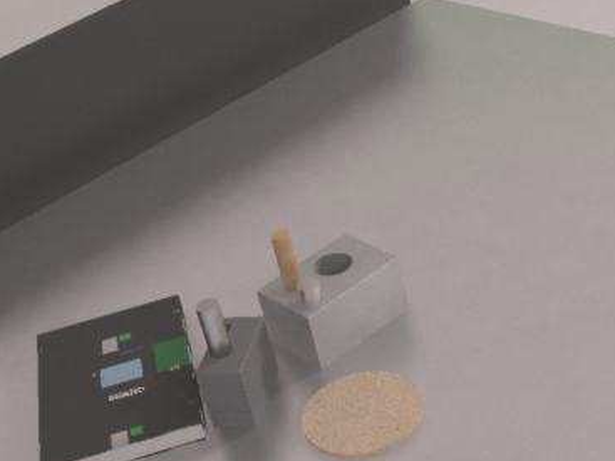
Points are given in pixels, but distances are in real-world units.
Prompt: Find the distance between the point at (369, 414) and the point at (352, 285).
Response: Approximately 119 millimeters

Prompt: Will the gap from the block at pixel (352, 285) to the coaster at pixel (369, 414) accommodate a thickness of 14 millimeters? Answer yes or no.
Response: Yes

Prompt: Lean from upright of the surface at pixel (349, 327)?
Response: Approximately 0°

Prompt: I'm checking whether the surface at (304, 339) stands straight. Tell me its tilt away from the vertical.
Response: Approximately 0°

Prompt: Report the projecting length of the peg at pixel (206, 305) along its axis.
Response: Approximately 47 millimeters

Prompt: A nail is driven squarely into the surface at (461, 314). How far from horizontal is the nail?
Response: Approximately 90°

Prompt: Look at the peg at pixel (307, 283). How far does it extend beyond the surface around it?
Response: Approximately 18 millimeters

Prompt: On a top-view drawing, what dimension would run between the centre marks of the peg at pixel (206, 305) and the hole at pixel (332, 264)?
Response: Approximately 138 millimeters

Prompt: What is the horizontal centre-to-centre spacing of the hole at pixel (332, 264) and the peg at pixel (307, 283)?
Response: Approximately 54 millimeters

